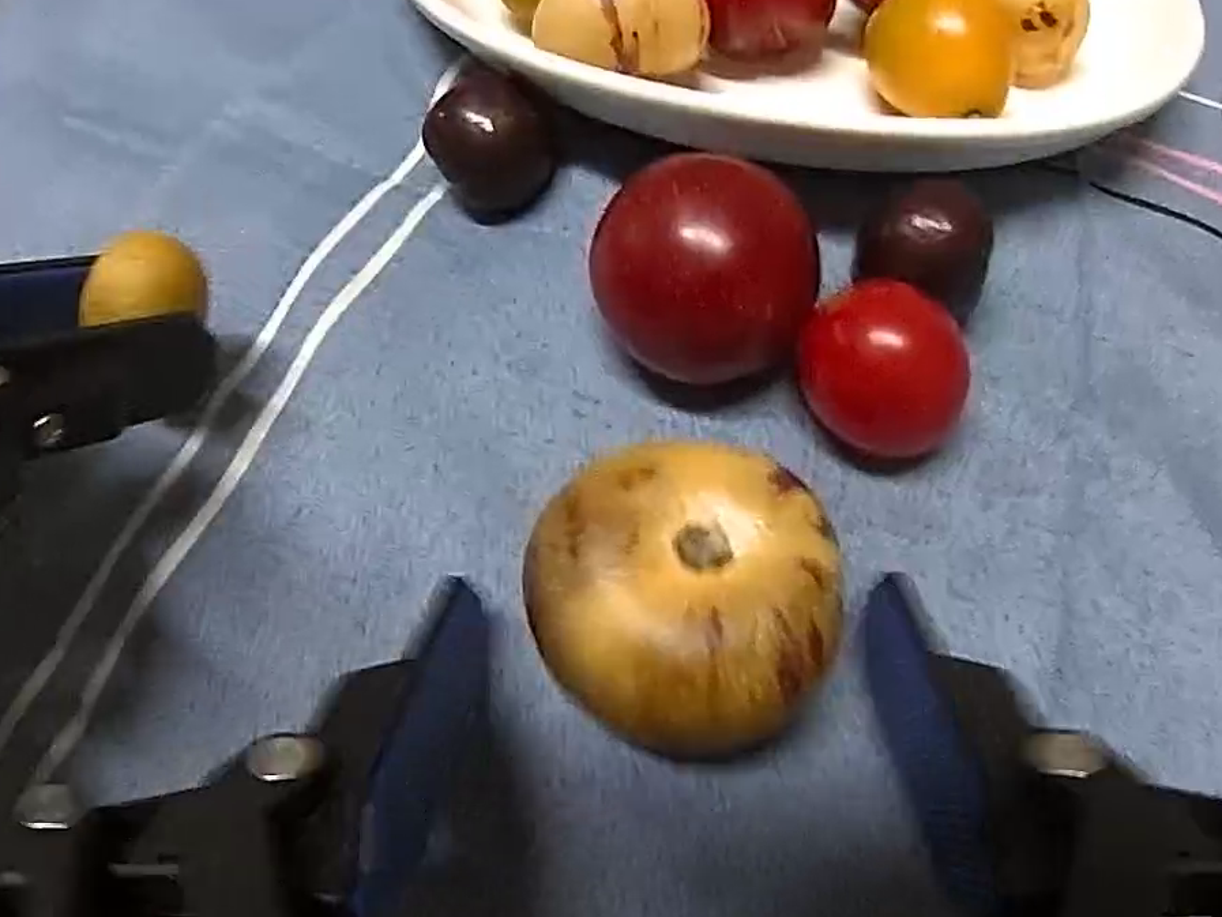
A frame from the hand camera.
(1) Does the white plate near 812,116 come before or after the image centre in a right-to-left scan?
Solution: Before
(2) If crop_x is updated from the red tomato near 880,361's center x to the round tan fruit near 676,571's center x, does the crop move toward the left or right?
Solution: Left
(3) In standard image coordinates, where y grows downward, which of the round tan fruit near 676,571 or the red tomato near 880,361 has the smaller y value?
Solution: The red tomato
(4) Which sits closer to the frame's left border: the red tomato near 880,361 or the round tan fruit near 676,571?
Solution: The round tan fruit
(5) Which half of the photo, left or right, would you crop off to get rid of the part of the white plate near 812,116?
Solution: Right
